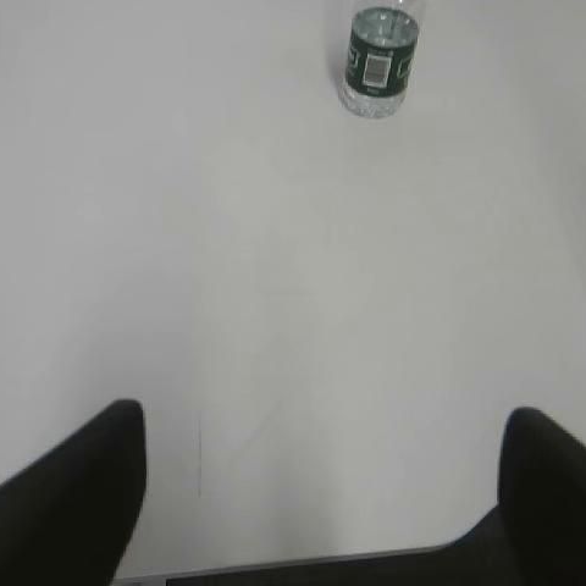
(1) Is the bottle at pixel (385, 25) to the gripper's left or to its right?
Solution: right
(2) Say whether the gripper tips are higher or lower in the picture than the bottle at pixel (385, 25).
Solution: lower
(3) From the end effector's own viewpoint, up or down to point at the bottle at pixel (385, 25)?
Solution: up
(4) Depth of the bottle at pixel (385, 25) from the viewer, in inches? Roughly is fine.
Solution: 20 inches
